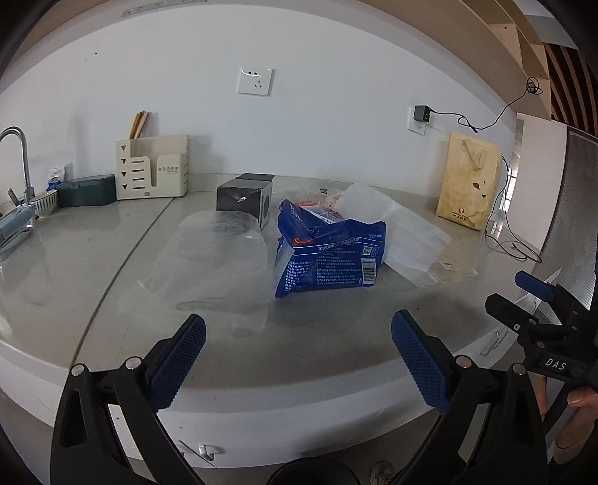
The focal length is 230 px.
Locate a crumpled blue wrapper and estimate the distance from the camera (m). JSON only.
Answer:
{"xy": [329, 254], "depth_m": 0.236}

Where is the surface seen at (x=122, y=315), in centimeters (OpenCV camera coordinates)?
(-18.4, 7.1, 18.3)

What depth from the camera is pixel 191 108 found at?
50.8 cm

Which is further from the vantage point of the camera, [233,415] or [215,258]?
[215,258]

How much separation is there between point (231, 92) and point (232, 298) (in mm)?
572

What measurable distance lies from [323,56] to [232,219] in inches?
22.91

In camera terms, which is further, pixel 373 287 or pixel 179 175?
pixel 179 175

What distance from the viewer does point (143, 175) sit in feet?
1.584

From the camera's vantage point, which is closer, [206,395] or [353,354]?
[206,395]

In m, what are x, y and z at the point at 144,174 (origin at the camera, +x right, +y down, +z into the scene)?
(-0.398, -0.192, 0.482)

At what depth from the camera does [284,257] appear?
0.750 feet

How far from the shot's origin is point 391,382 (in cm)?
18.3

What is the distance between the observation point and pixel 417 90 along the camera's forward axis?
2.016ft

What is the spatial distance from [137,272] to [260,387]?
220mm

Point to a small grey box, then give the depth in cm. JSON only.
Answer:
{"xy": [243, 197], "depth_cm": 36.3}

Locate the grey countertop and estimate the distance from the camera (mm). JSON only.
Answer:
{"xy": [111, 261], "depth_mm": 259}

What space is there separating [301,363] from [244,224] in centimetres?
23.7

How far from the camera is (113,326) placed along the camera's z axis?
0.166 meters

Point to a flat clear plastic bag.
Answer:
(212, 257)

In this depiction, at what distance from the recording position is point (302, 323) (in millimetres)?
223

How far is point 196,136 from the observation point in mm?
553
